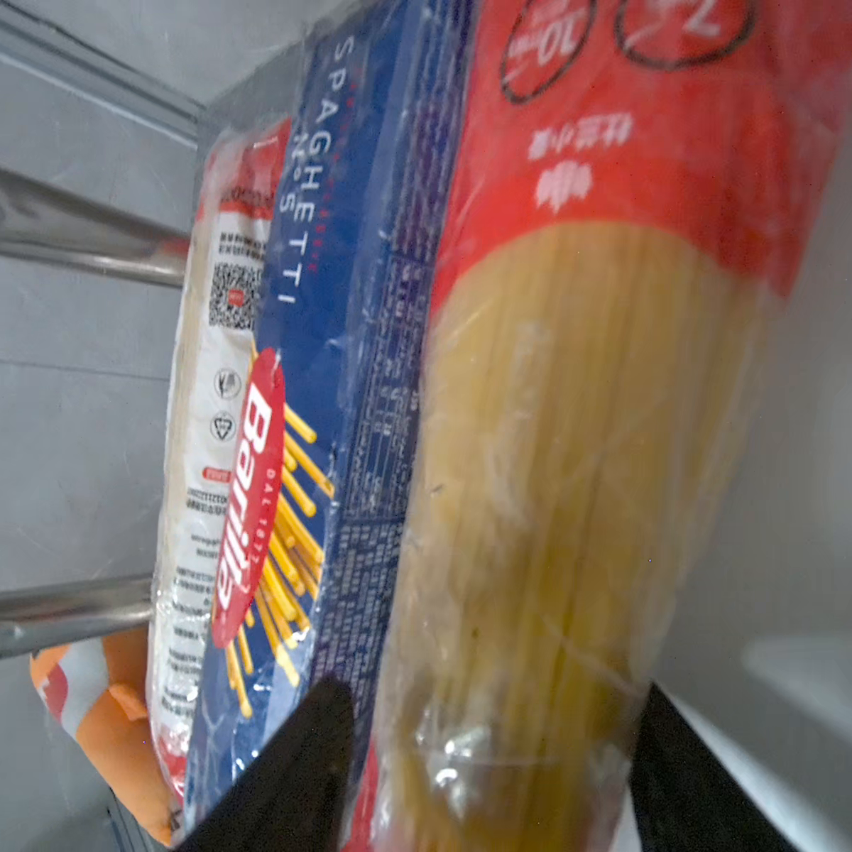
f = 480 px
left or right the red packet @ (588, 442): right
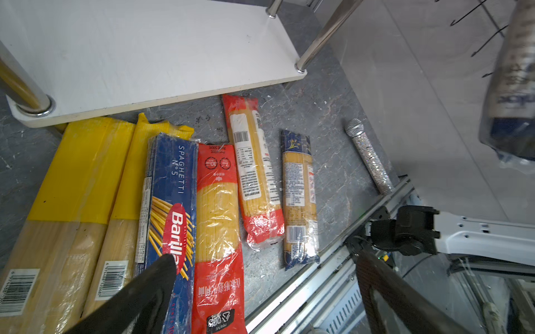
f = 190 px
left or right the blue spaghetti box @ (170, 184): left
